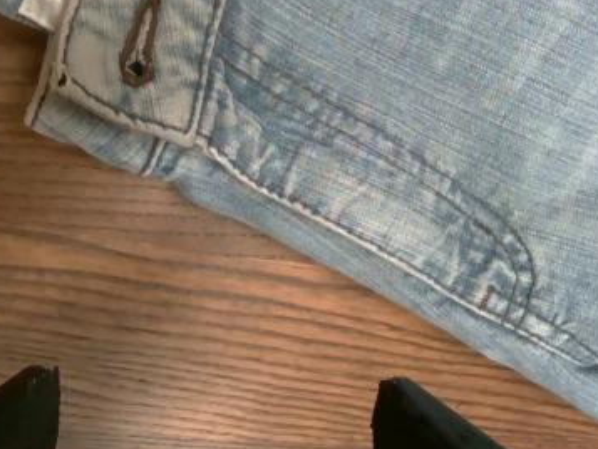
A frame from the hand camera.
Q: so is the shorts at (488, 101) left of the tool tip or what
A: No.
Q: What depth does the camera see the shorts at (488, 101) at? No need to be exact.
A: 17 centimeters.
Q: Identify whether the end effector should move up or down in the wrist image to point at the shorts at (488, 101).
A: Up.
